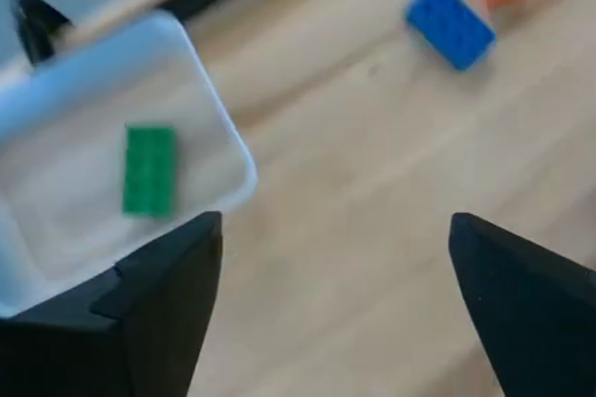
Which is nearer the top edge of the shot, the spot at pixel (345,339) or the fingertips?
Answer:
The fingertips.
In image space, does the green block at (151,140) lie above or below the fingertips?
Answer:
Above.
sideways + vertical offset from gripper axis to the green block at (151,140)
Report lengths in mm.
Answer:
119 mm to the left and 37 mm down.
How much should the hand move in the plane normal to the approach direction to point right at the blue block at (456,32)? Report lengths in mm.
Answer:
101 mm to the right and 33 mm up.
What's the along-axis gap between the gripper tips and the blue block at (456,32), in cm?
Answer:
23.9 cm.
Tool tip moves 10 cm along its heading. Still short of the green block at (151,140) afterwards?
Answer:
Yes.
